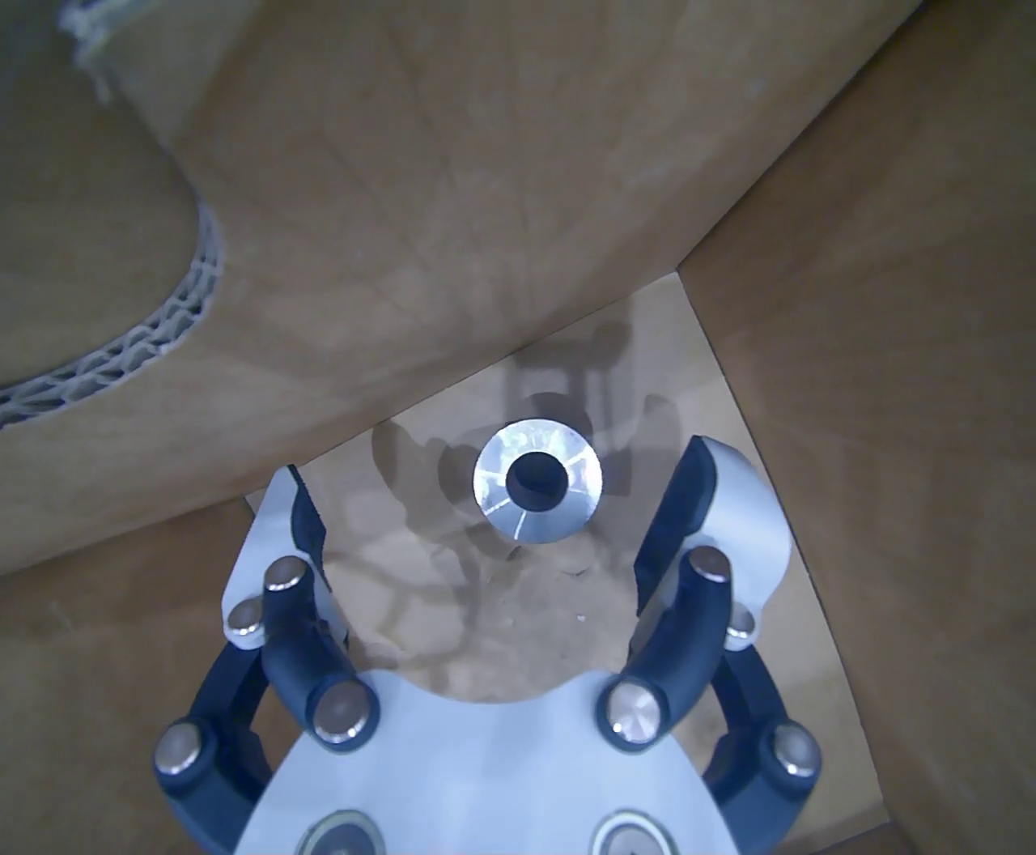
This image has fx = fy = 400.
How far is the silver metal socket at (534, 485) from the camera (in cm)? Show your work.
Physical span: about 4.0 cm
Opposite edges: (506, 537), (568, 426)
Span in the image = sqrt((568 - 506)^2 + (537 - 426)^2) = 127 px
Distance from the camera = focal length * physical span / span in the image = 400 * 4.0 / 127 = 12.6 cm
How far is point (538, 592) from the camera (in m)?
0.182
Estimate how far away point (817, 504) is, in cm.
13.7
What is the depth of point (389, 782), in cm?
6.2
